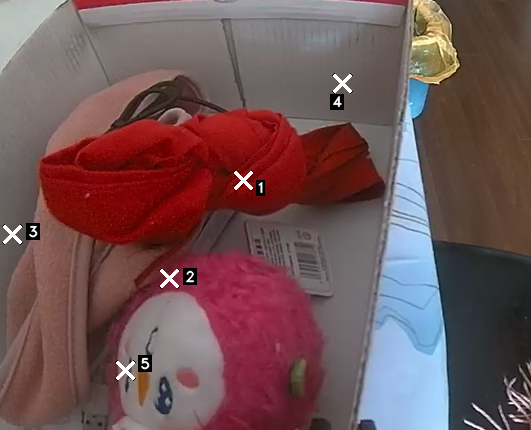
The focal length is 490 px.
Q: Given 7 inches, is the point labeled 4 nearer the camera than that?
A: No.
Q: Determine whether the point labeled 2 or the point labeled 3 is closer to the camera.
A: The point labeled 2.
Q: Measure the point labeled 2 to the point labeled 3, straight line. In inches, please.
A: 5.3 inches.
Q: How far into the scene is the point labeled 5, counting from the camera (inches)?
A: 7.3 inches.
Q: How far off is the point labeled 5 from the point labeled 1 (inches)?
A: 3.6 inches.
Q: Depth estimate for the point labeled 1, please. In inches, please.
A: 8.2 inches.
